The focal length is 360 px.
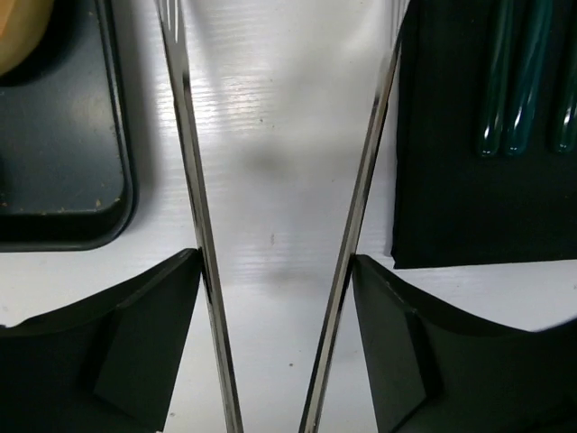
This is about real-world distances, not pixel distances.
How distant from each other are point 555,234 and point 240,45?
0.22m

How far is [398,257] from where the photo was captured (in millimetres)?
223

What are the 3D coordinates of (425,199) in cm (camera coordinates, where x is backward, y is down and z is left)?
(-20.8, -1.2, -8.0)

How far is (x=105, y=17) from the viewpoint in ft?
0.55

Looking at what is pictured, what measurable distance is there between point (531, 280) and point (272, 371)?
0.622 ft

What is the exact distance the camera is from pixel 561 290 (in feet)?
0.79

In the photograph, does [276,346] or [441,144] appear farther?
[276,346]

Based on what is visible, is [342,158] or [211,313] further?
[211,313]

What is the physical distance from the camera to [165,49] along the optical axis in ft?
0.62

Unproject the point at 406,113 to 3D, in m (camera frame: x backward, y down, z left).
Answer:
(-0.196, -0.059, -0.065)

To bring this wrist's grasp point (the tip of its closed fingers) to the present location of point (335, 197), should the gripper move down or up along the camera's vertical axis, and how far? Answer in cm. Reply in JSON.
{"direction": "up", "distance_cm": 3.0}

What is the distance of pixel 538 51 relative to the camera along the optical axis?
18.0 centimetres

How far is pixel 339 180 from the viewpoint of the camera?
0.21 m

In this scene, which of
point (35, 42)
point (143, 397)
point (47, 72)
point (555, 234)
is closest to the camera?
point (143, 397)

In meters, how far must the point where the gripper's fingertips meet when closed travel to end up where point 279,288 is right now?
0.09

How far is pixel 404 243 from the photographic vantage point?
0.718 ft

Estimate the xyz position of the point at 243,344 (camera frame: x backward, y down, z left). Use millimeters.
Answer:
(-248, 87, 31)

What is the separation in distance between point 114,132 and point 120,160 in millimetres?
16

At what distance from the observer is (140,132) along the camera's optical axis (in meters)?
0.20

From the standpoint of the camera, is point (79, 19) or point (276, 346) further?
point (276, 346)

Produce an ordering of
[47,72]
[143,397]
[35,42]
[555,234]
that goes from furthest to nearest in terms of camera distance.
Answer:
1. [555,234]
2. [47,72]
3. [35,42]
4. [143,397]

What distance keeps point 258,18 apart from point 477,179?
152mm

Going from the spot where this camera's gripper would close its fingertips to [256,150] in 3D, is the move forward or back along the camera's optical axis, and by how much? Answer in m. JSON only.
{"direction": "forward", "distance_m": 0.058}

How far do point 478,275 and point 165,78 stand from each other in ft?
0.75

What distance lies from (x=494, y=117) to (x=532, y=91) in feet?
0.07

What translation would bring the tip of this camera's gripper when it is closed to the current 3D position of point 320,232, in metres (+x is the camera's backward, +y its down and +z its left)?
(-0.074, -0.009, -0.026)

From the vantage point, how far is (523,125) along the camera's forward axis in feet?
0.63
